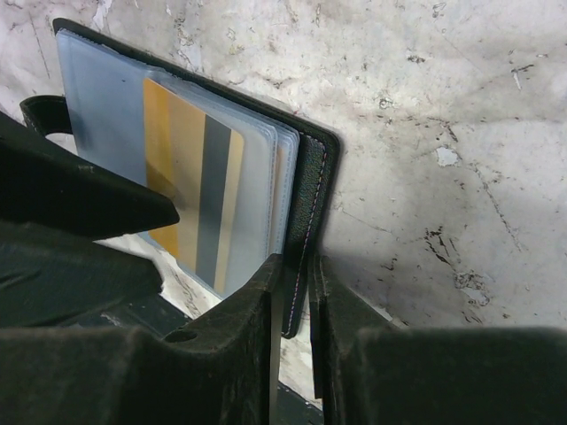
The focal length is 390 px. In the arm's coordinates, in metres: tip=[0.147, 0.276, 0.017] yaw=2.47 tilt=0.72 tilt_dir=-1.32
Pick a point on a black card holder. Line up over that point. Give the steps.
Black card holder: pixel (42, 108)
Going straight down, the gripper lands at: (308, 254)
Offset right in the picture ≈ -0.149 m
Offset up in the picture ≈ 0.045 m
Picture right, in the arm's axes = (cos(yaw), sin(yaw)) = (cos(2.47), sin(2.47)) = (-0.783, 0.622)
Picture up, in the arm's axes = (-sin(yaw), cos(yaw)) = (-0.622, -0.783)
Move = offset right × picture right + offset up × picture up = -0.149 × (-0.783, 0.622) + 0.045 × (-0.622, -0.783) = (0.089, -0.128) m
Target = tip + move = (0.147, 0.276) + (0.089, -0.128) = (0.236, 0.148) m
Length of the move = √(0.089² + (-0.128)²) = 0.156 m
Lined up before moving (within 0.02 m)? 0.156 ≥ 0.02, so no
